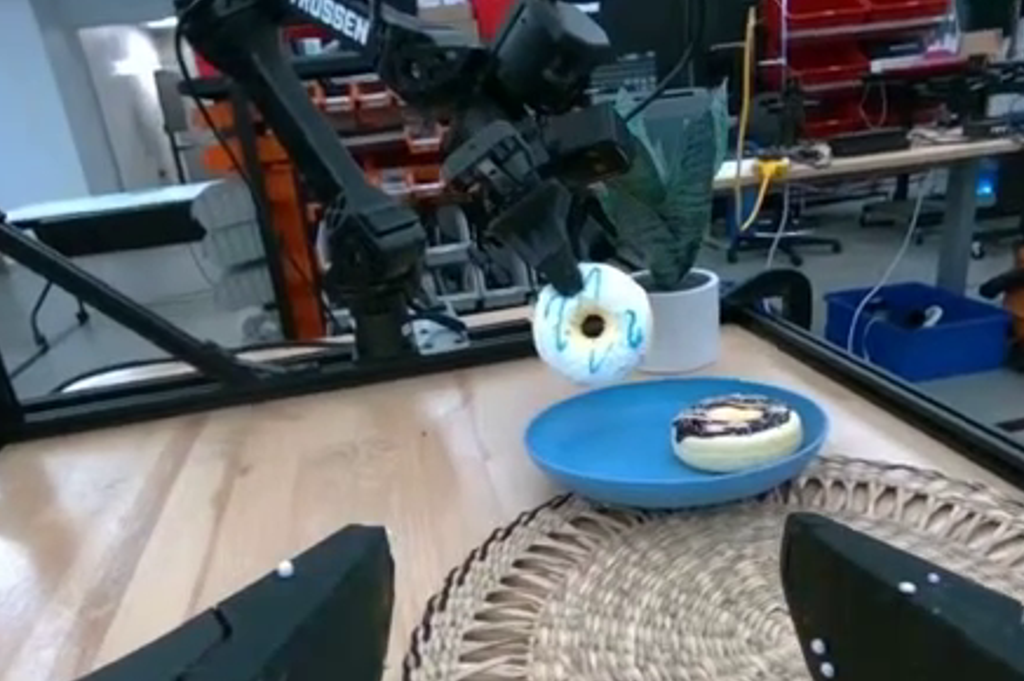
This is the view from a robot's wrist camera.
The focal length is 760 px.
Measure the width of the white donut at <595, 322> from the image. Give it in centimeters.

8.0 cm

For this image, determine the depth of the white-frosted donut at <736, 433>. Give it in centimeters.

46.9 cm

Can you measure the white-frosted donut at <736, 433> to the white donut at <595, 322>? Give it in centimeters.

12.3 cm

